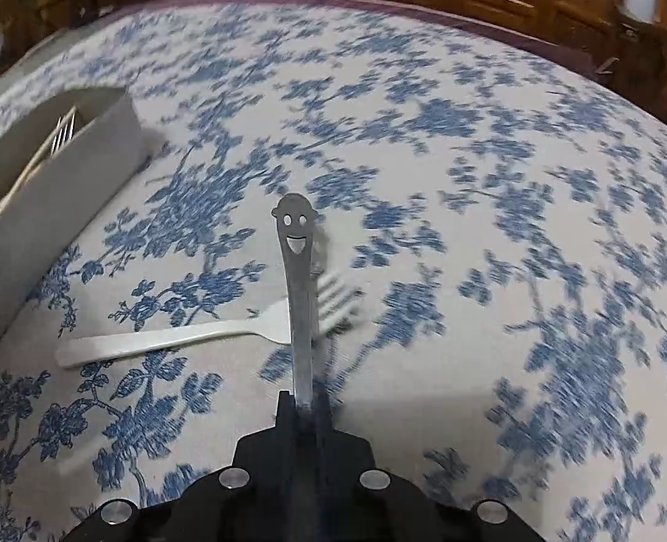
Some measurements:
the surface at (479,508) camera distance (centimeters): 6.4
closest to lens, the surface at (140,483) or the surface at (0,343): surface at (140,483)
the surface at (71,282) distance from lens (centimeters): 17.9
